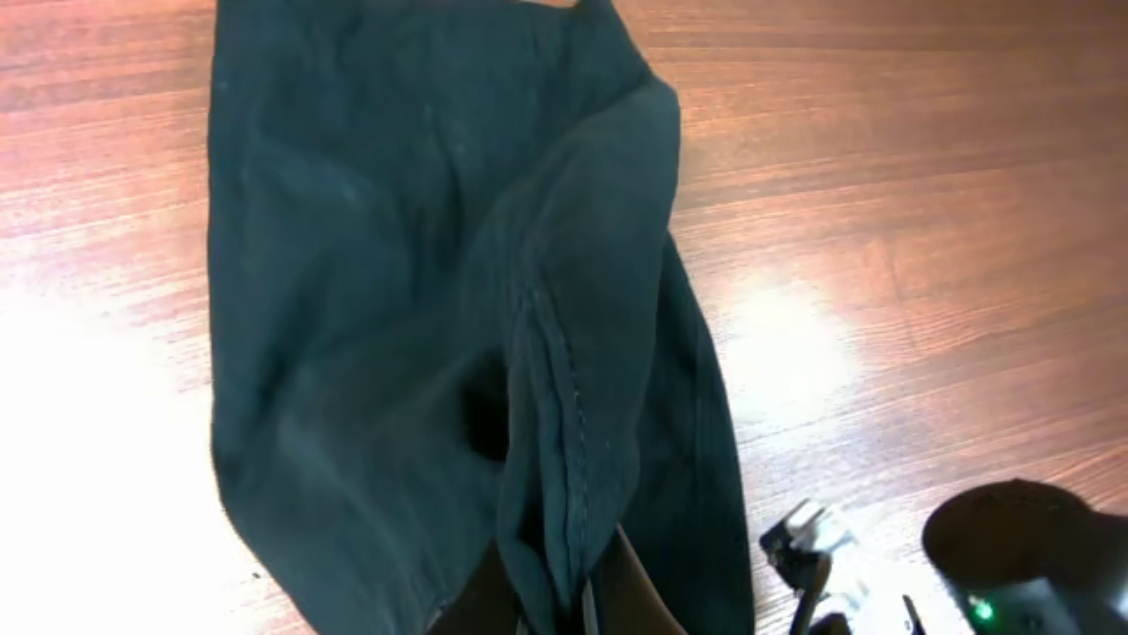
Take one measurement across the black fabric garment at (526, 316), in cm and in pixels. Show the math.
Physical span ≈ 29.5 cm
Edges: (212, 316), (700, 316)
Span in the image = 700 - 212 = 488 px
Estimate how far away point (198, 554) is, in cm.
30.0
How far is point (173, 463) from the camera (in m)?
0.306
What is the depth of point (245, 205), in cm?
32.5
